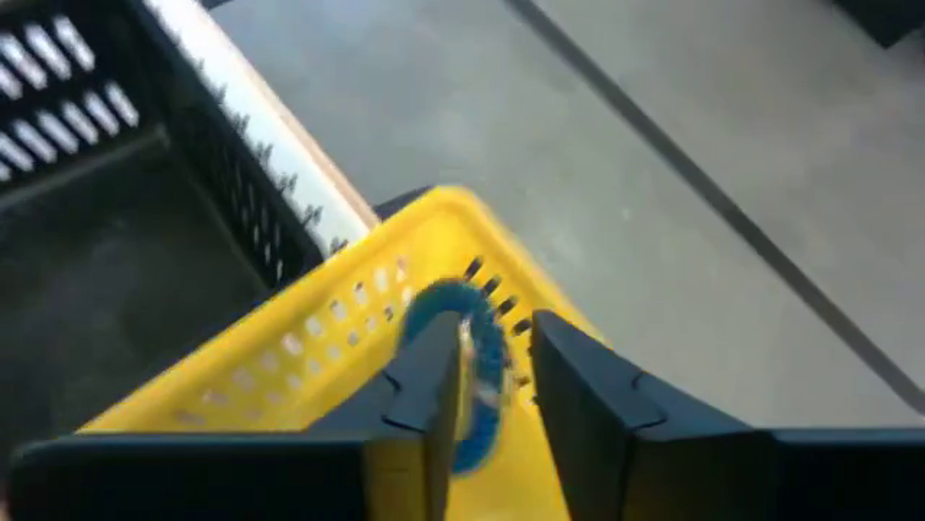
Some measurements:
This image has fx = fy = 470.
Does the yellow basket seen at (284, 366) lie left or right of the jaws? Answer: left
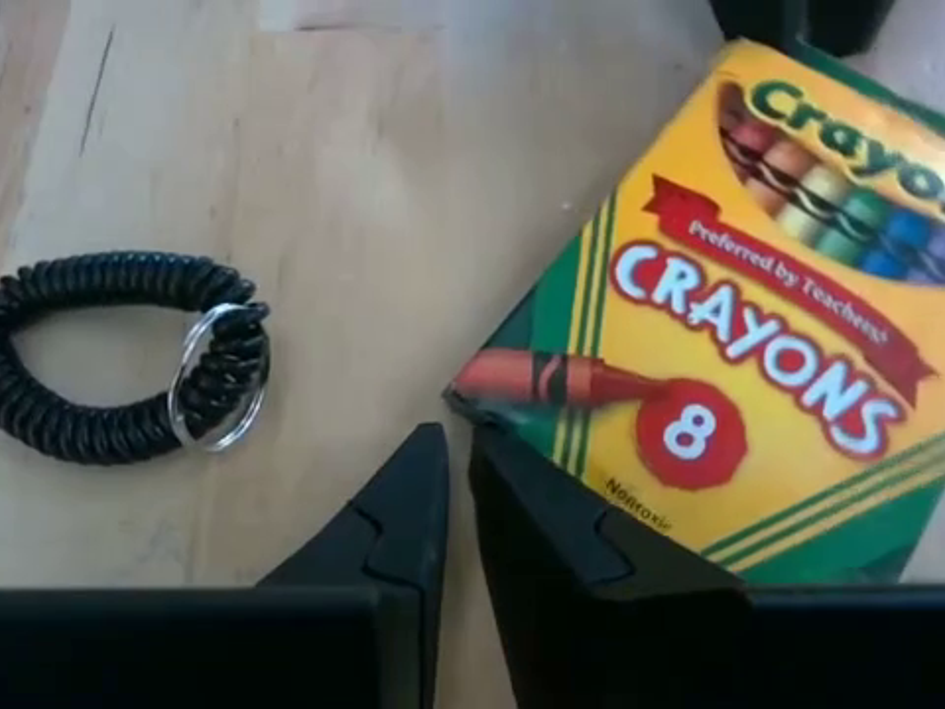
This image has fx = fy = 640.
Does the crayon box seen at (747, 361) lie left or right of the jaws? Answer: right
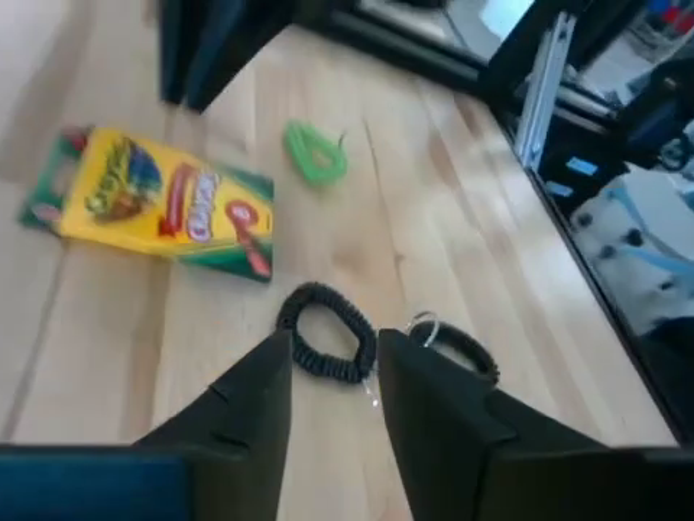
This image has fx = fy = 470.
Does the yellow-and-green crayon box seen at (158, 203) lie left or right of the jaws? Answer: left
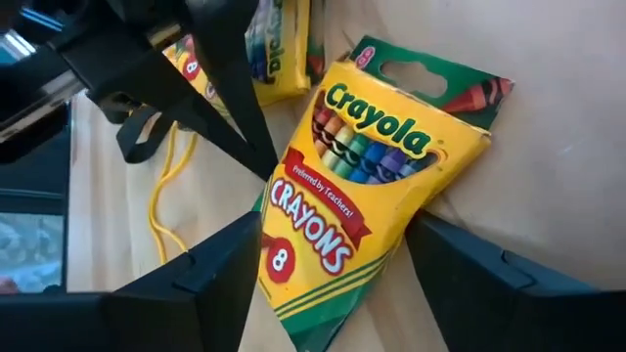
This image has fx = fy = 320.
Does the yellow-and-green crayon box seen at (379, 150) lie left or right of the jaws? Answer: right
